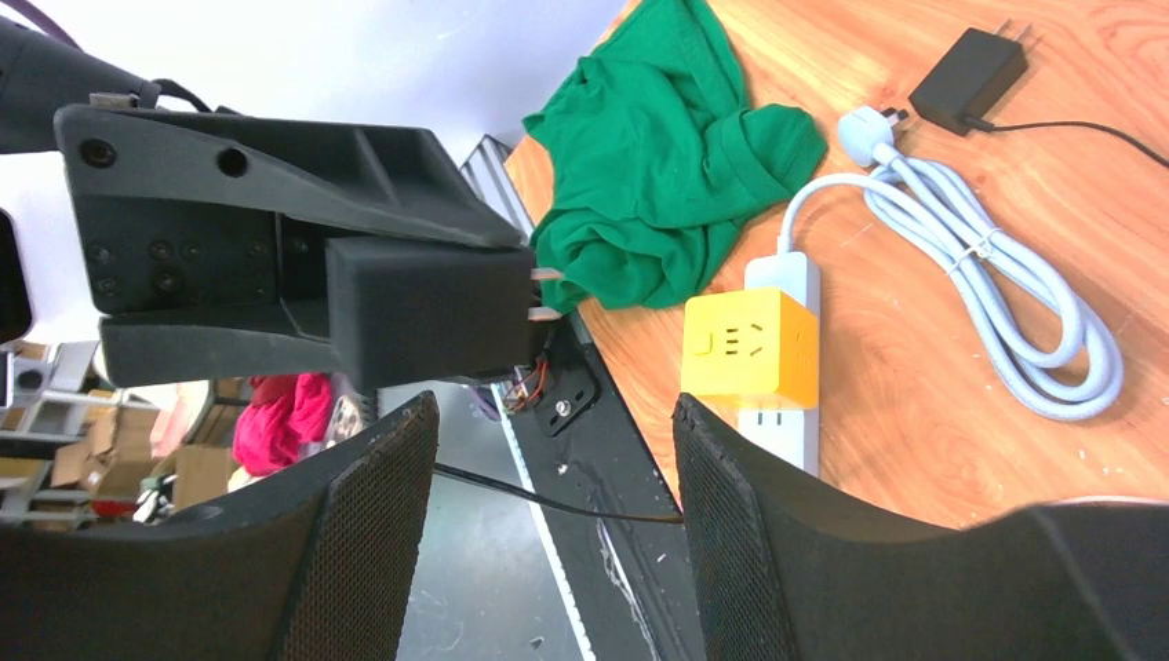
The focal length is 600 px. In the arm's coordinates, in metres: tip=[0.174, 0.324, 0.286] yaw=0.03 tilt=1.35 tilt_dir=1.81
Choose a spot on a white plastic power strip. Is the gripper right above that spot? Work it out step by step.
White plastic power strip: pixel (780, 430)
Where the gripper would land: (885, 502)
Error right in the image ≈ -0.045 m
Error up in the image ≈ 0.044 m
Image right, in the arm's axes = (cos(yaw), sin(yaw)) = (cos(0.03), sin(0.03)) = (1.000, 0.030)
Image up, in the arm's axes = (-sin(yaw), cos(yaw)) = (-0.030, 1.000)
Move = error right × image right + error up × image up = -0.045 × (1.000, 0.030) + 0.044 × (-0.030, 1.000) = (-0.046, 0.043) m
Target = tip + move = (0.174, 0.324) + (-0.046, 0.043) = (0.128, 0.367) m
Length of the move = √((-0.046)² + 0.043²) = 0.063 m
Lined up (within 0.02 m)? 0.063 ≥ 0.02, so no
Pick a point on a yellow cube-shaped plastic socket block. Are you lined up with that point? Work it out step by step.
Yellow cube-shaped plastic socket block: pixel (749, 329)
Where the gripper would land: (885, 502)
Error right in the image ≈ -0.029 m
Error up in the image ≈ 0.087 m
Image right, in the arm's axes = (cos(yaw), sin(yaw)) = (cos(0.03), sin(0.03)) = (1.000, 0.030)
Image up, in the arm's axes = (-sin(yaw), cos(yaw)) = (-0.030, 1.000)
Move = error right × image right + error up × image up = -0.029 × (1.000, 0.030) + 0.087 × (-0.030, 1.000) = (-0.032, 0.086) m
Target = tip + move = (0.174, 0.324) + (-0.032, 0.086) = (0.142, 0.410) m
Length of the move = √((-0.032)² + 0.086²) = 0.092 m
Lined up (within 0.02 m)? 0.092 ≥ 0.02, so no
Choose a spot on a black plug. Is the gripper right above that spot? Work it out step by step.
Black plug: pixel (980, 68)
Where the gripper would land: (885, 502)
Error right in the image ≈ 0.104 m
Error up in the image ≈ 0.228 m
Image right, in the arm's axes = (cos(yaw), sin(yaw)) = (cos(0.03), sin(0.03)) = (1.000, 0.030)
Image up, in the arm's axes = (-sin(yaw), cos(yaw)) = (-0.030, 1.000)
Move = error right × image right + error up × image up = 0.104 × (1.000, 0.030) + 0.228 × (-0.030, 1.000) = (0.097, 0.231) m
Target = tip + move = (0.174, 0.324) + (0.097, 0.231) = (0.271, 0.555) m
Length of the move = √(0.097² + 0.231²) = 0.251 m
Lined up (within 0.02 m)? 0.251 ≥ 0.02, so no
